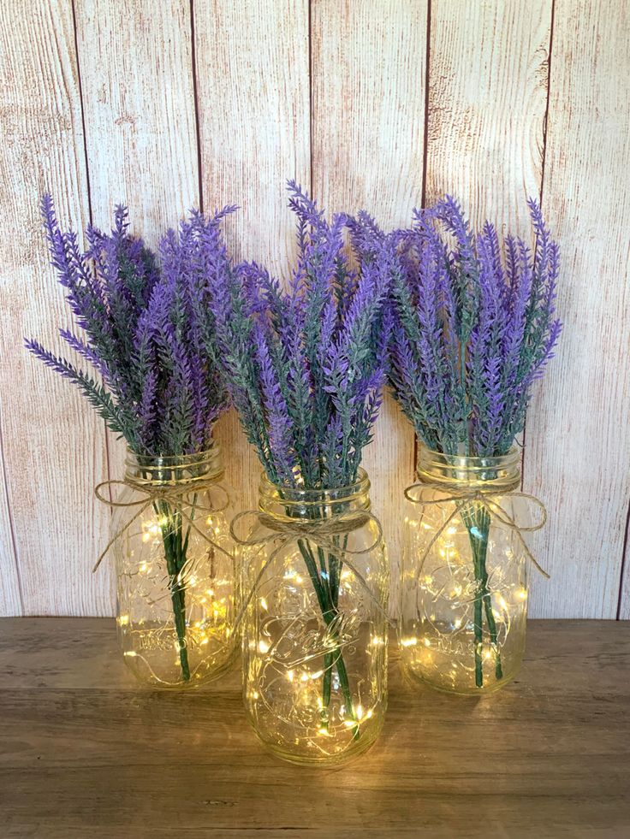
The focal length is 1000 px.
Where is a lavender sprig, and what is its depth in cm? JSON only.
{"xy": [145, 349], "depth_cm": 65.7}
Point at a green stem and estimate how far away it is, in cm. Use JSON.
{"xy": [329, 619], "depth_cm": 66.1}
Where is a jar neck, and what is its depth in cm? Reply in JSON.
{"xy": [313, 499], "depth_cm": 64.0}
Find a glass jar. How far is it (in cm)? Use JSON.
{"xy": [315, 623], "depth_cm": 66.7}
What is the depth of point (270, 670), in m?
0.677
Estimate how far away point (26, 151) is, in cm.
74.8
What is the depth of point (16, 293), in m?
0.771
